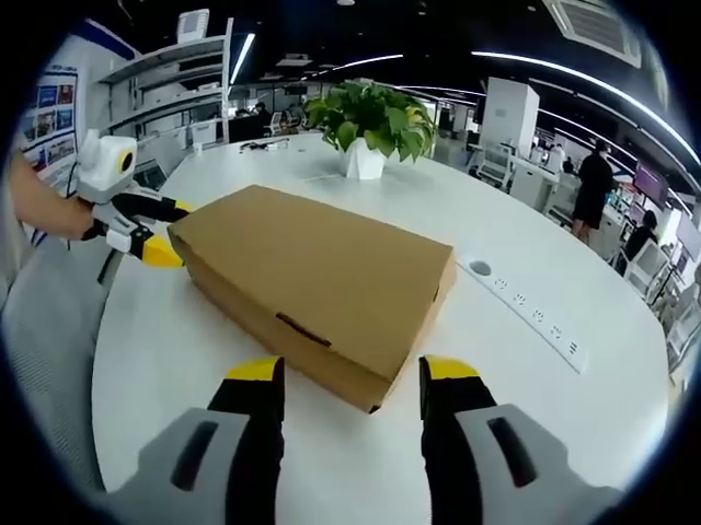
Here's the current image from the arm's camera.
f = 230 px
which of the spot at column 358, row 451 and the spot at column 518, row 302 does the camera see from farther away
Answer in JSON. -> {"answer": "spot at column 518, row 302"}
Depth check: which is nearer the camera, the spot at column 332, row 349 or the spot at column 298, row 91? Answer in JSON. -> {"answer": "spot at column 332, row 349"}
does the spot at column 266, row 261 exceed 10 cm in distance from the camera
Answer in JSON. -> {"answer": true}
